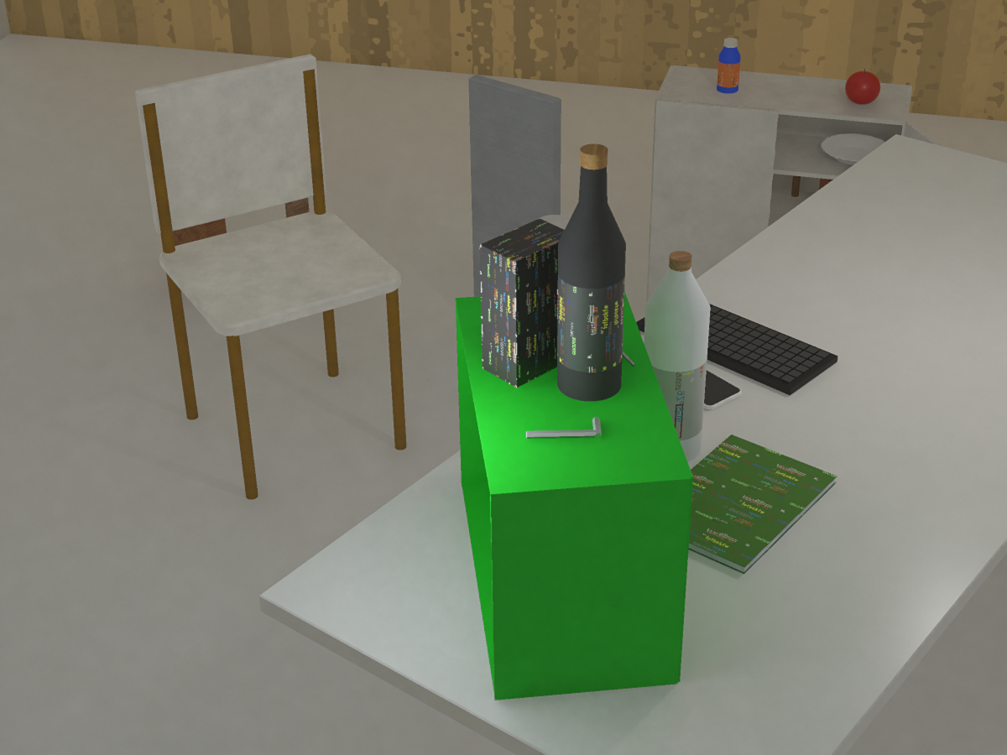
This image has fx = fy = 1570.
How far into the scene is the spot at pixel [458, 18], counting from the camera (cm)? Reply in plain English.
About 567 cm.

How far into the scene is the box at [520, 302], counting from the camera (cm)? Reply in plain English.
About 180 cm.

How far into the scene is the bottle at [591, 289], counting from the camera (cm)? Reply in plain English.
About 175 cm.

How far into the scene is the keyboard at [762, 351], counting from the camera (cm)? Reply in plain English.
About 246 cm.

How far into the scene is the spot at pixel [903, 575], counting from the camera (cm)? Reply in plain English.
About 202 cm.

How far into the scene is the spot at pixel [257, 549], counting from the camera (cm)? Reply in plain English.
About 343 cm.

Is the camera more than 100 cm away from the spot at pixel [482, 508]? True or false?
true

